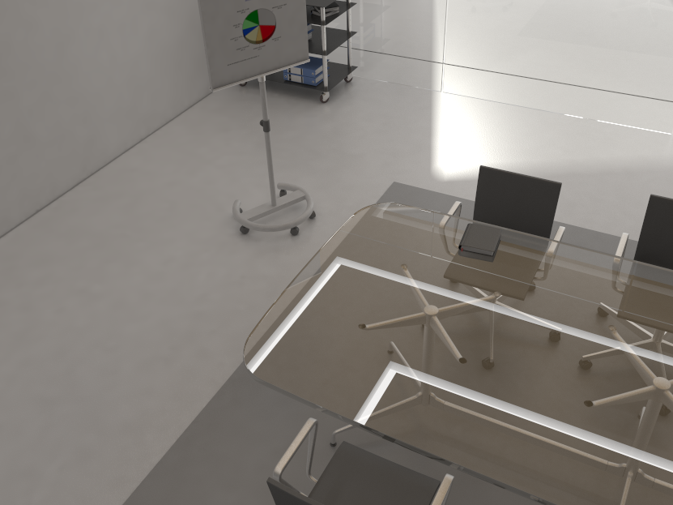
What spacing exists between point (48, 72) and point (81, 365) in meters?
2.11

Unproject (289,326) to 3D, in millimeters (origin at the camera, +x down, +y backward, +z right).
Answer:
(303, -2958, -194)

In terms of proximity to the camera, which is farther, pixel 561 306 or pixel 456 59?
pixel 456 59

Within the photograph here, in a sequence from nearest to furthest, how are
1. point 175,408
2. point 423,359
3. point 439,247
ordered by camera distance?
point 423,359
point 439,247
point 175,408

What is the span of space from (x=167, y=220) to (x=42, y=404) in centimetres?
162

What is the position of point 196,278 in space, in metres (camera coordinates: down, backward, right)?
(0.16, -4.36, -0.85)

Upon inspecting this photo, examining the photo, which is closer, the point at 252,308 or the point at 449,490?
the point at 449,490

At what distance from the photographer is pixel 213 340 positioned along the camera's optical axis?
3937mm

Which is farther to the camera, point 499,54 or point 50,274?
point 499,54

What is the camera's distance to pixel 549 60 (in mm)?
5671

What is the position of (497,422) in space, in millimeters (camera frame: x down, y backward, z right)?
(596, -2545, 565)

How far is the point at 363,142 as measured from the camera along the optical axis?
5.62 metres

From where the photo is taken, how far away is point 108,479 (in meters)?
3.25

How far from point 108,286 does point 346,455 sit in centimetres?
216

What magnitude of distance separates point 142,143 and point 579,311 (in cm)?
390

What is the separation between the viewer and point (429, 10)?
5903mm

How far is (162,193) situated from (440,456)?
332cm

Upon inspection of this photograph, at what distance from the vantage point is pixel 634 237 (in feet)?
14.9

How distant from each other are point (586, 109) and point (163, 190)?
133 inches

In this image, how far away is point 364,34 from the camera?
631 centimetres

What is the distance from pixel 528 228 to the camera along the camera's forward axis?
3781 mm

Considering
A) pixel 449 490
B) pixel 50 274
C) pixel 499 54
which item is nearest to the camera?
pixel 449 490

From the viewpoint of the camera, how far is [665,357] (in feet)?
9.07
